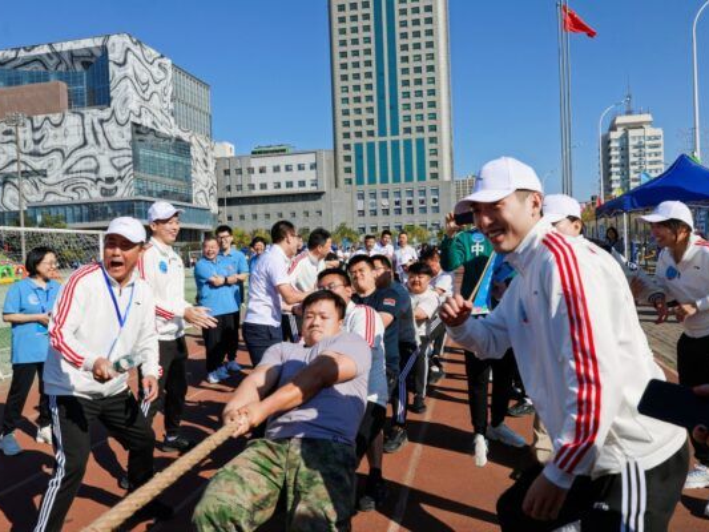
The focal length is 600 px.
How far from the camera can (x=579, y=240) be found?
207 cm

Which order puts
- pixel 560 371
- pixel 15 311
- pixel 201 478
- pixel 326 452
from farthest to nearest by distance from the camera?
pixel 15 311, pixel 201 478, pixel 326 452, pixel 560 371

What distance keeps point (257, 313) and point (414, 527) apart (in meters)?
2.57

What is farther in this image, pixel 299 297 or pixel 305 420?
pixel 299 297

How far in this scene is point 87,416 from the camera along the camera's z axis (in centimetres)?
345

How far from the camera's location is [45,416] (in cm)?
585

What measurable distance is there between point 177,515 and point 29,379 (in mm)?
2647

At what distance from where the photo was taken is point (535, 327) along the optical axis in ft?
6.76

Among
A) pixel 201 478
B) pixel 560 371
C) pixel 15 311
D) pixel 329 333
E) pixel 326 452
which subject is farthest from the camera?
pixel 15 311

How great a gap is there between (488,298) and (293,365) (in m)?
2.49

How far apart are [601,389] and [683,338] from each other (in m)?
2.80

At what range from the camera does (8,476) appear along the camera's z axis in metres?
4.89

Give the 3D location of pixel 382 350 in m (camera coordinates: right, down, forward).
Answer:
(0.20, 0.61, 4.37)

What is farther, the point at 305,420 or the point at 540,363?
the point at 305,420

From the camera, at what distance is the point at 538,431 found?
166 inches

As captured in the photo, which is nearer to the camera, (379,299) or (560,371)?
(560,371)

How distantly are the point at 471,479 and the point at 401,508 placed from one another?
0.74m

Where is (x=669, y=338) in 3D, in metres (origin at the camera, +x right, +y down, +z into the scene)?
(5.28, 1.22, 10.28)

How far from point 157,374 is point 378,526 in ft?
5.75

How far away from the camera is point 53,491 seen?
3.14 meters

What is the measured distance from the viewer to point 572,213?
438 cm

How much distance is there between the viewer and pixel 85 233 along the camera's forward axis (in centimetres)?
1096

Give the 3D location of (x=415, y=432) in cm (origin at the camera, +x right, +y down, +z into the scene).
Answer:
(58, 159, 579)
